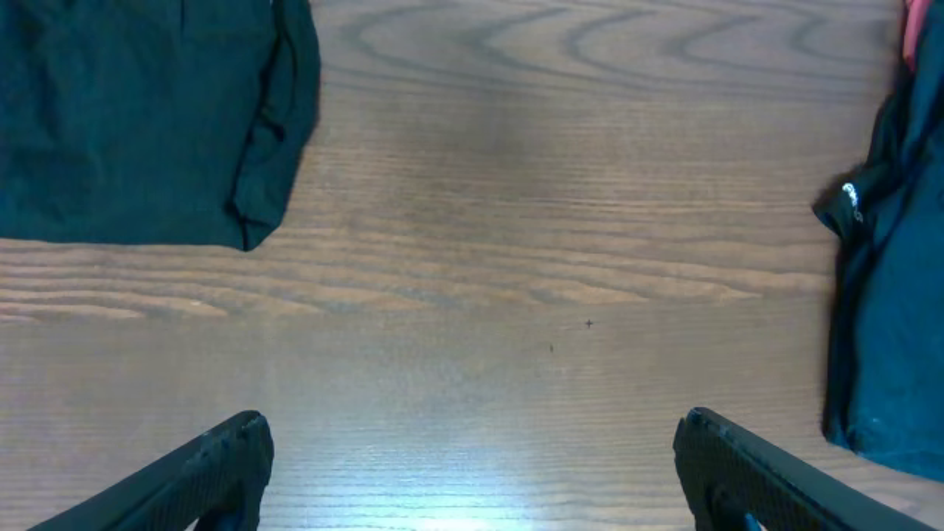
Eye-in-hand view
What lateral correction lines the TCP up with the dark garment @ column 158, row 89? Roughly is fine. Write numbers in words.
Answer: ten inches to the left
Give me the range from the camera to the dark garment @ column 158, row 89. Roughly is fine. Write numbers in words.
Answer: fourteen inches
